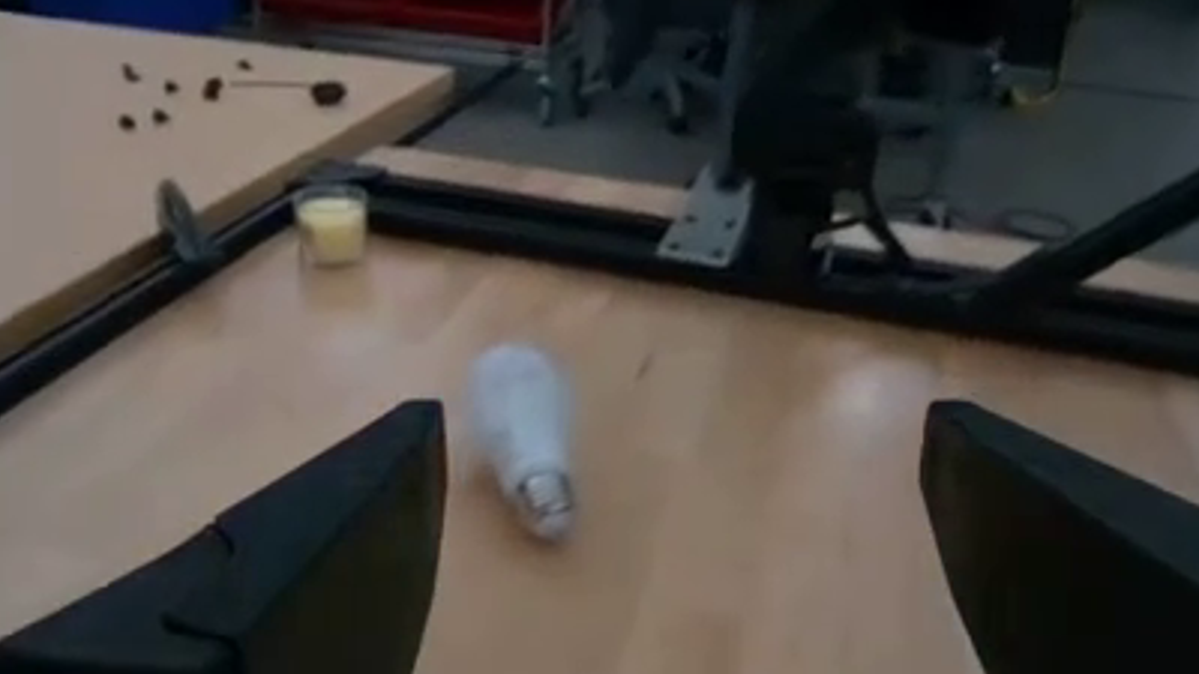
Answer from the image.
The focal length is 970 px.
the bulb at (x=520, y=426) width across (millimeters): 44
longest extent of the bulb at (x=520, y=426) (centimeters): 8.6
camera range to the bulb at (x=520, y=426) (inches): 18.0
